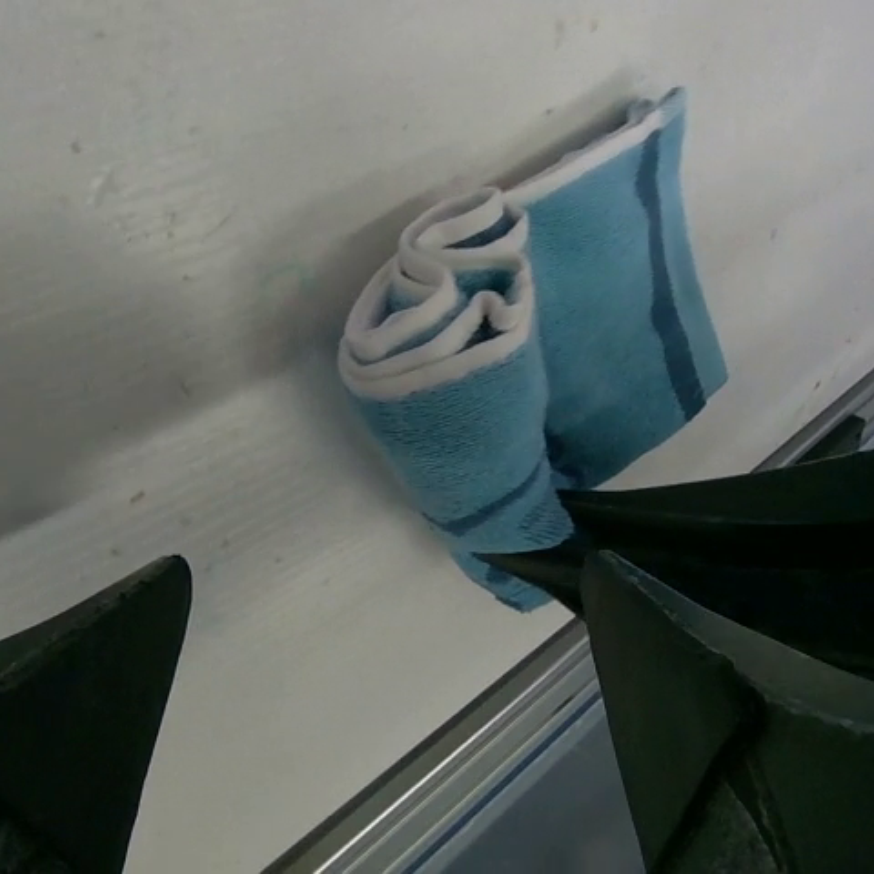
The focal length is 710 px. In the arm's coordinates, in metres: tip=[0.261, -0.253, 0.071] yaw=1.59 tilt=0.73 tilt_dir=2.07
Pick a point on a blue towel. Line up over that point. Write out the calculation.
Blue towel: at (530, 345)
Spot straight below the gripper: (250, 442)
Gap right in the picture ~ 0.053 m
Gap up in the picture ~ 0.031 m
Picture right, in the arm's axes = (cos(yaw), sin(yaw)) = (cos(1.59), sin(1.59)) = (-0.019, 1.000)
Picture up, in the arm's axes = (-sin(yaw), cos(yaw)) = (-1.000, -0.019)
Move = gap right * picture right + gap up * picture up = 0.053 * (-0.019, 1.000) + 0.031 * (-1.000, -0.019) = (-0.032, 0.052) m
New position = tip + move = (0.261, -0.253) + (-0.032, 0.052) = (0.229, -0.201) m
Distance to move = sqrt((-0.032)**2 + 0.052**2) = 0.061 m
Lined up already (within 0.02 m)? 0.061 >= 0.02, so no
